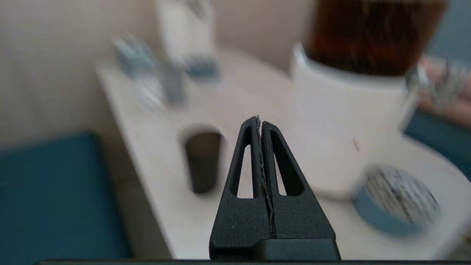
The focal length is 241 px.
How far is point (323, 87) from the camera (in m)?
0.36
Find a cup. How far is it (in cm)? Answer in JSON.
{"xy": [202, 161], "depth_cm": 40.9}
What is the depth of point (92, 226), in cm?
71.9
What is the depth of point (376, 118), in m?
0.36
